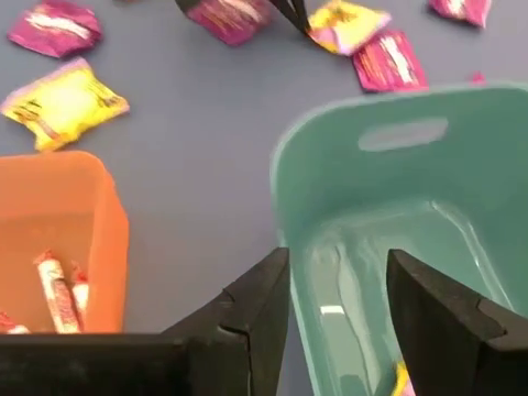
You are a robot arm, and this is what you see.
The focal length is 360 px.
If the gripper moved a little to the right in this view, would it get closer to the magenta packet located at x=387, y=65?
=> yes
Measuring the gap starting at the gripper and ending at the magenta packet located at x=387, y=65, which direction would the ruler point, from the camera's view, right or left?
=> right
